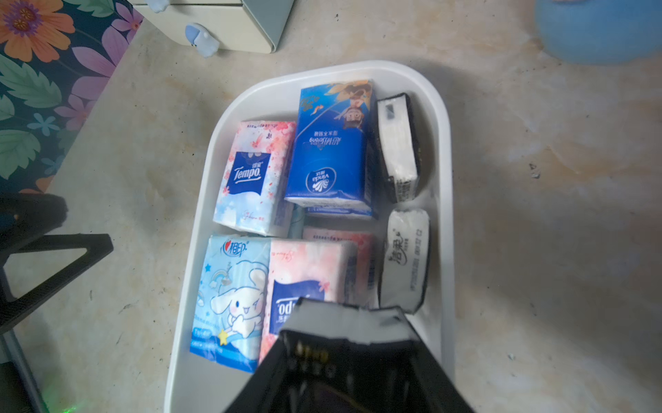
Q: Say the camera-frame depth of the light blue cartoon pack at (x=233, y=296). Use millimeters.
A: 141 millimeters.
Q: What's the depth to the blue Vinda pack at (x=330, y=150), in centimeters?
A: 13.8 centimeters.
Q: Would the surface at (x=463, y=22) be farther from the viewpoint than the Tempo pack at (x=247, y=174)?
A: Yes.
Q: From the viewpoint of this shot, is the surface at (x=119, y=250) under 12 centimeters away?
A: No.
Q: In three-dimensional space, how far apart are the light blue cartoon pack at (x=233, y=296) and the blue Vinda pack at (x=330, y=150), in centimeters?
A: 10.1 centimeters.
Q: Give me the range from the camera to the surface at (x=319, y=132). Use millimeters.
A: 142 millimeters.
